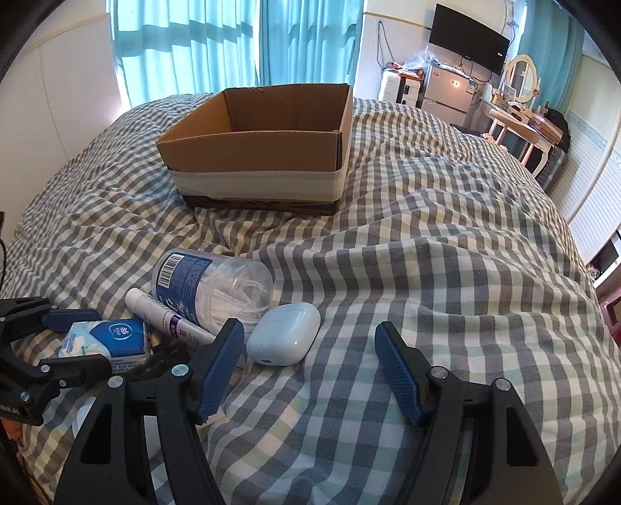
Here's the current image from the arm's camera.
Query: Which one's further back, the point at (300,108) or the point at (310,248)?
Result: point at (300,108)
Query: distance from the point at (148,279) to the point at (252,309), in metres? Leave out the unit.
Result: 0.110
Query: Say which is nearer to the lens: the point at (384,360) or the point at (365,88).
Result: point at (384,360)
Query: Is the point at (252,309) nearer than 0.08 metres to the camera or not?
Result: No
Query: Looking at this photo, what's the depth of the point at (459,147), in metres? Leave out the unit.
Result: 0.427
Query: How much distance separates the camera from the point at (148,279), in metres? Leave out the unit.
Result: 0.182
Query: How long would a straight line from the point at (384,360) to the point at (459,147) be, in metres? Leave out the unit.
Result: 0.546
